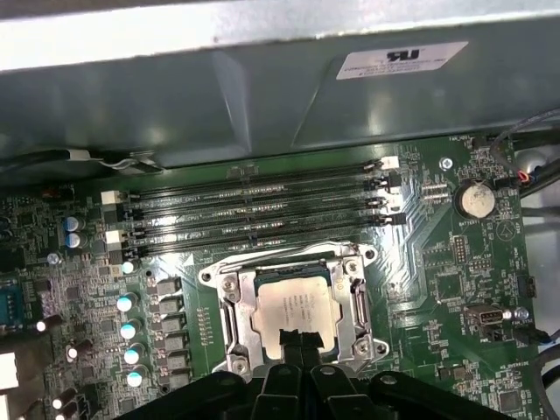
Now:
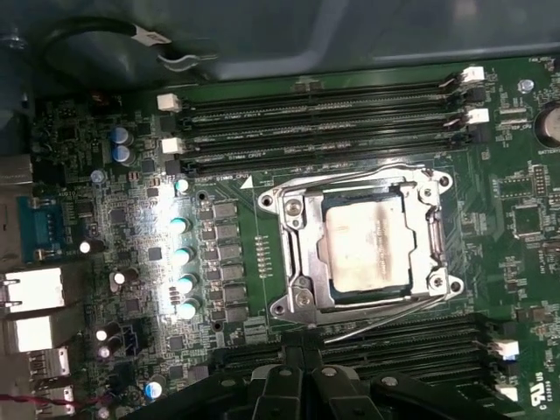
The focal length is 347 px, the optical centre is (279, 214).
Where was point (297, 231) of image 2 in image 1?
[233, 304]
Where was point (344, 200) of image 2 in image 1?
[275, 276]
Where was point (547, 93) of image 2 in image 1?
[466, 169]
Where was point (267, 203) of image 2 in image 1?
[206, 278]
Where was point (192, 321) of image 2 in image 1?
[142, 385]
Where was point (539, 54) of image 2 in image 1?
[459, 133]
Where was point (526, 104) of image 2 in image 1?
[447, 180]
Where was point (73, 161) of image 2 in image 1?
[32, 244]
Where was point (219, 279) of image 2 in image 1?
[164, 348]
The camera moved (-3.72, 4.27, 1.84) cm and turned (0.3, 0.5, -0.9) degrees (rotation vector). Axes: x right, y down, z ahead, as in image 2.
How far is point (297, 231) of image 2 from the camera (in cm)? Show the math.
Same point in image 1: (233, 304)
Lens distortion: small
Corrected for the turn = (233, 304) rotated by (-0.3, -0.5, 0.9) degrees = (228, 305)
Disparity in y = 305 - 231 = 74 px
Pixels from centre = 305 - 214 = 91 px
Depth = (focal length * move down - pixels from centre * move ahead) / disparity = (347 * 4.27 - 91 * 1.84) / 74 = (1481.69 - 167.44) / 74 = 1314.25 / 74 = 17.8 cm
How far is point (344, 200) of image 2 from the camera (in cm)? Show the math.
Same point in image 1: (275, 276)
Lens distortion: small
Corrected for the turn = (275, 276) rotated by (-0.3, -0.5, 0.9) degrees = (271, 278)
Disparity in y = 278 - 200 = 78 px
Pixels from centre = 278 - 214 = 64 px
Depth = (focal length * move down - pixels from centre * move ahead) / disparity = (347 * 4.27 - 64 * 1.84) / 78 = (1481.69 - 117.76) / 78 = 1363.93 / 78 = 17.5 cm
